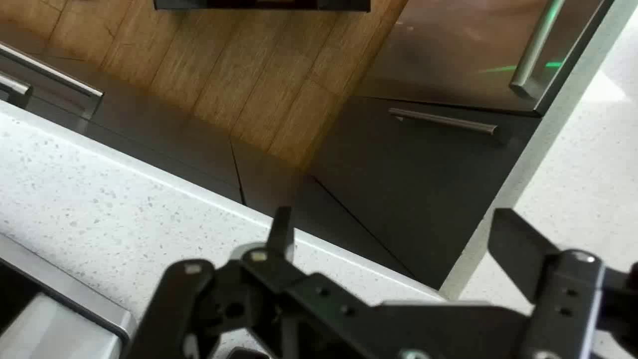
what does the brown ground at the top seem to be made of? wood planks
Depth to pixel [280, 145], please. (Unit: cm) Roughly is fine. 127 cm.
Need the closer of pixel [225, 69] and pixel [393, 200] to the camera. Pixel [393, 200] is closer to the camera.
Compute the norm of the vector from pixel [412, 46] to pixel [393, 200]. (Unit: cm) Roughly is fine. Estimated: 49 cm.
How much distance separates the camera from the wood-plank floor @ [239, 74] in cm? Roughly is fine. I'd estimate 119 cm.
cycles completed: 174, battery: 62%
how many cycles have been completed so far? 174 cycles
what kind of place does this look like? it looks like a kitchen, seen from above the counters.
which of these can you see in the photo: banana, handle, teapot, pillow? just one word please handle
